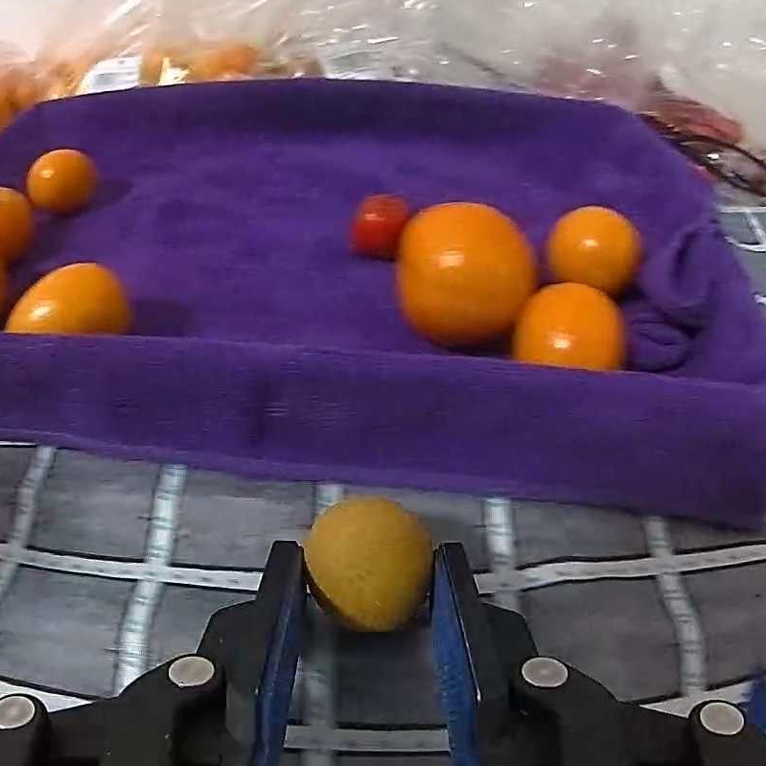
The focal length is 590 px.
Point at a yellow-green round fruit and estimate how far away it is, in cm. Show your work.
Position in the image: (367, 549)
Edge pixels: (368, 495), (368, 632)
Size in the image = 632 - 495 = 137 px
Actual size: about 2.7 cm
Depth = focal length * actual size / size in the image = 590 * 2.7 / 137 = 11.6 cm
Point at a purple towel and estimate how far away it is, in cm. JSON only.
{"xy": [262, 190], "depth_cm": 24.5}
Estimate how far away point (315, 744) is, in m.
0.106
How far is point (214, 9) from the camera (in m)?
0.300
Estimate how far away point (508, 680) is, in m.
0.076
